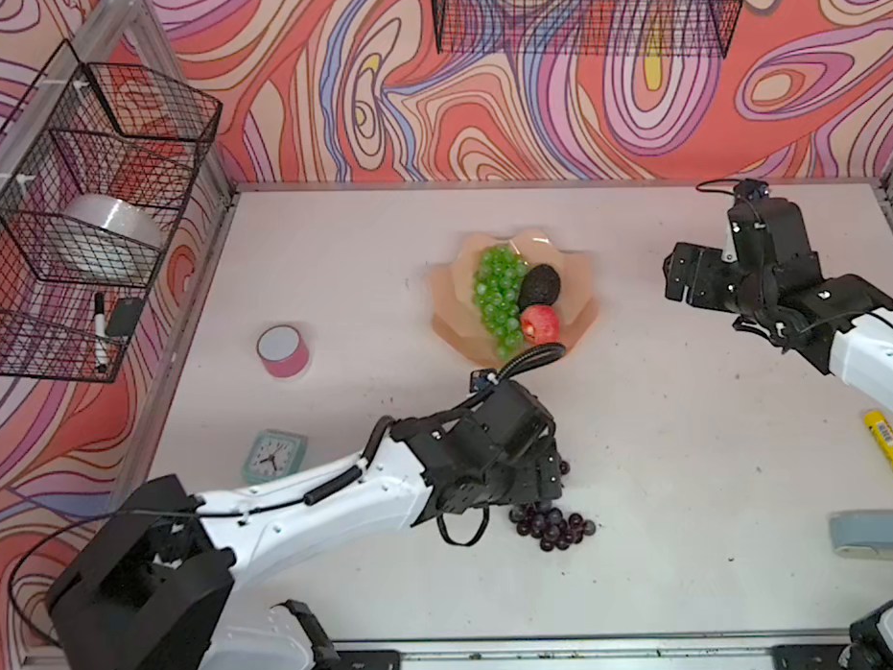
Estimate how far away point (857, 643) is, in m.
0.679
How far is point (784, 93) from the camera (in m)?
1.155
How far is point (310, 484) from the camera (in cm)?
51.0
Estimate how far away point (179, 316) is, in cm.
110.8
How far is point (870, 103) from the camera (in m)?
1.170
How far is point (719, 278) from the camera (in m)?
0.762
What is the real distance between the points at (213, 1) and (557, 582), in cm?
90.7
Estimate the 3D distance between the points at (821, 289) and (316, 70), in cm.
82.5
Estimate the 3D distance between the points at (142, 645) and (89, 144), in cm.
55.7
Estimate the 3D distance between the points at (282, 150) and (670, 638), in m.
0.943
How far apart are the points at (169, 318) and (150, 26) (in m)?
0.433
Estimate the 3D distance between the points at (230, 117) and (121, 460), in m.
0.547
